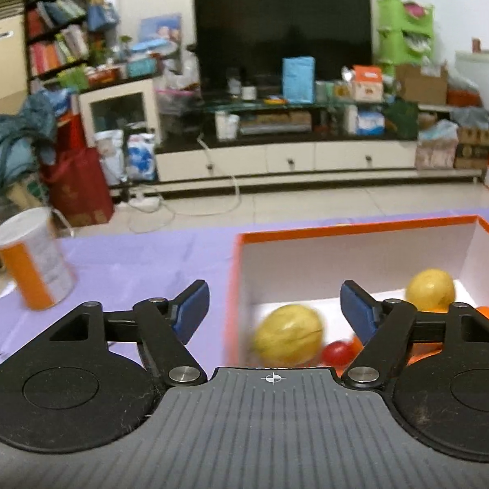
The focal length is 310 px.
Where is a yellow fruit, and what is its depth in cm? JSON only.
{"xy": [287, 334], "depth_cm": 25.0}
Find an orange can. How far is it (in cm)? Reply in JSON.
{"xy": [35, 261], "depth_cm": 31.1}
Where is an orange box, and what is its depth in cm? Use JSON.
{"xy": [353, 230], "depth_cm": 31.1}
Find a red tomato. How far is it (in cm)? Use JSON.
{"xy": [336, 353], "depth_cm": 25.9}
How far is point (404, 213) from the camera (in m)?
1.381
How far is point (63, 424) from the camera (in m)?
0.036
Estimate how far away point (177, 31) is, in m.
1.709
